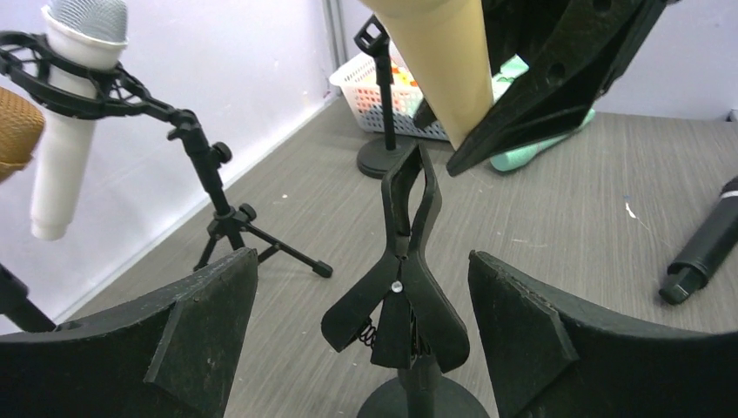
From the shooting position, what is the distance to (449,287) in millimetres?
395

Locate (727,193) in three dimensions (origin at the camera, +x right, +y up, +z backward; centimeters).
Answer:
(39.7, 1.9, -41.1)

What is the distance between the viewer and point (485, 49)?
0.493 feet

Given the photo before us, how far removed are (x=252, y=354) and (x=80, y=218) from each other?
0.283 metres

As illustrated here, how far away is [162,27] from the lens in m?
0.490

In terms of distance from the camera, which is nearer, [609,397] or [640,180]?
[609,397]

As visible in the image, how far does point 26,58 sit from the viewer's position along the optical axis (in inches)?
10.20

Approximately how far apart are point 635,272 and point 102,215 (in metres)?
0.616

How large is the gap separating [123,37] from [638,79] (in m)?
0.740

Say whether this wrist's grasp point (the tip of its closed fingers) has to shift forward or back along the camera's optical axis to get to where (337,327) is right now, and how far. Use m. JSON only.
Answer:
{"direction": "back", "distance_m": 0.019}

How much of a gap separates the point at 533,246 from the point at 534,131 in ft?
0.803

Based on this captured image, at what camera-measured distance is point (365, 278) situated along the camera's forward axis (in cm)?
13.0

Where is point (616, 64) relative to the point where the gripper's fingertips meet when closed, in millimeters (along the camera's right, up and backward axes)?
(112, 83, -16)

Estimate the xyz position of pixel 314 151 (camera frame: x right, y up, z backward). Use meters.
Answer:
(-0.094, 0.103, -0.654)

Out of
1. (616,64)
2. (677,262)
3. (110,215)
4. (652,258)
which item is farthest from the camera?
(110,215)

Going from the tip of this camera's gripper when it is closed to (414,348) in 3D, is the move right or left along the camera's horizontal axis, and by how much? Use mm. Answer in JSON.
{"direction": "right", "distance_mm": 18}

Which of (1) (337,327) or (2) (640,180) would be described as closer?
(1) (337,327)

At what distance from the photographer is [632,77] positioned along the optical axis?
63.5cm

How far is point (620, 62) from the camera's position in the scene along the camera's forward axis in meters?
0.165

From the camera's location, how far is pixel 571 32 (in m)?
0.150

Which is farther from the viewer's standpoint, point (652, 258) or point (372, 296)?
point (652, 258)

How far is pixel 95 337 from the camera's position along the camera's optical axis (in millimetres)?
63

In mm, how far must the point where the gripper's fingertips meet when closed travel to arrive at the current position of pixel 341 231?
336

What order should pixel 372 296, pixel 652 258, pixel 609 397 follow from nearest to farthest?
pixel 609 397 → pixel 372 296 → pixel 652 258

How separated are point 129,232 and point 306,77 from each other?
1.488ft

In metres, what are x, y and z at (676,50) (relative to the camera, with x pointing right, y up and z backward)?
(0.493, 0.258, -0.595)

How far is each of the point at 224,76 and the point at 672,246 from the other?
64.0 centimetres
